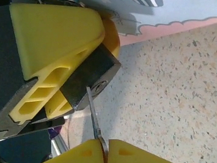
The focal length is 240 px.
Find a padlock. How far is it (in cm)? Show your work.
Location: (93, 75)
Edges: (67, 100), (113, 55)
Size in the image = sqrt((113 - 67)**2 + (100 - 55)**2) = 64 px
Real size ~ 3.1 cm
Depth = focal length * real size / size in the image = 240 * 3.1 / 64 = 11.6 cm
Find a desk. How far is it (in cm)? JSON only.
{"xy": [212, 98], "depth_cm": 15.7}
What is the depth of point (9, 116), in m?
0.106
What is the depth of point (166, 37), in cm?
20.1
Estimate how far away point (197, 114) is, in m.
0.170
